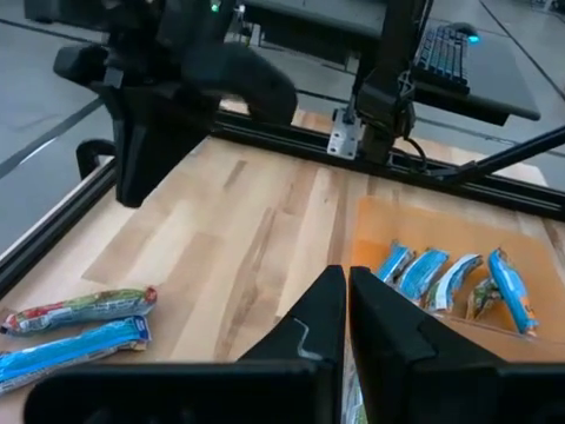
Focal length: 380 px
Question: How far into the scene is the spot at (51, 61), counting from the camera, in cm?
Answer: approximately 260.1 cm

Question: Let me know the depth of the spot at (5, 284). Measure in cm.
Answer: approximately 40.9 cm

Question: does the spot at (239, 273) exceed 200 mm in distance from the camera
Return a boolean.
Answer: true

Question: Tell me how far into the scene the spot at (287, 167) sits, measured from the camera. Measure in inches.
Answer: approximately 25.2 in

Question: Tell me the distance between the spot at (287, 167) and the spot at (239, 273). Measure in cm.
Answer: approximately 23.8 cm

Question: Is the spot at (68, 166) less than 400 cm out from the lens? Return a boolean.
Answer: true

